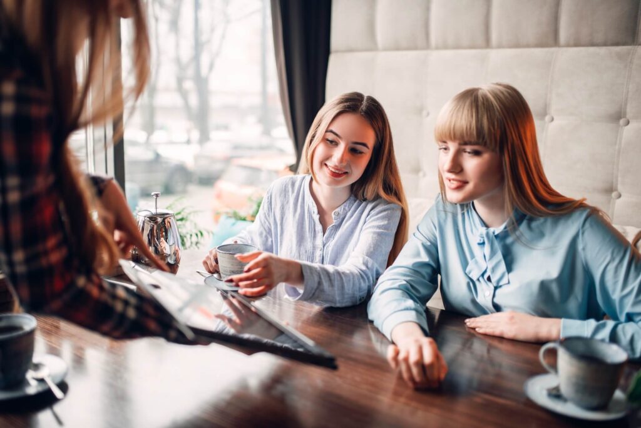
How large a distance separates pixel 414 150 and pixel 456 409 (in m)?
2.00

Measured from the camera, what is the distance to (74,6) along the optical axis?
1.94ft

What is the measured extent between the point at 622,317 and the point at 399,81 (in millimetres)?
1782

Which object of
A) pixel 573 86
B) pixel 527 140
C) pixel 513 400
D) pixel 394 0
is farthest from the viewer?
pixel 394 0

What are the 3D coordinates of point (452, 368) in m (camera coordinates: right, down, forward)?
(0.23, 0.27, 0.94)

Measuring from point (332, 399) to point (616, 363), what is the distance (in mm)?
406

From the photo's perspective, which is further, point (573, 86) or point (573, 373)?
point (573, 86)

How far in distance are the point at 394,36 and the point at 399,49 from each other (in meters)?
0.07

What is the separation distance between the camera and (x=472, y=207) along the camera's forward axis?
133 cm

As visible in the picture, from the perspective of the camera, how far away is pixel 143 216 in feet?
4.29

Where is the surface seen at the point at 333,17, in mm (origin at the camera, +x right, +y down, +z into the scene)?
(69, -1050, 2896)

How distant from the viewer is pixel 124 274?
1.41 metres

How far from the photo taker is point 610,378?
76 cm

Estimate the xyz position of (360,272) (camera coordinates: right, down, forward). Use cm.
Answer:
(10, 15, 136)

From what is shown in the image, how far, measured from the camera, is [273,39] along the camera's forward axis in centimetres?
307

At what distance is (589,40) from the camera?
7.23ft

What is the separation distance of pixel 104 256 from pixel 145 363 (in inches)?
10.5

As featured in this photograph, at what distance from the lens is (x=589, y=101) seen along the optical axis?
7.23 ft

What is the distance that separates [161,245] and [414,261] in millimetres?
619

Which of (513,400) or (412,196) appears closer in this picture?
(513,400)

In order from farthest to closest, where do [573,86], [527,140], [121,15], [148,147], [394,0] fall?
[148,147] > [394,0] > [573,86] > [527,140] > [121,15]

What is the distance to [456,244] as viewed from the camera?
1334 millimetres

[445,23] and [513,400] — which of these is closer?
[513,400]
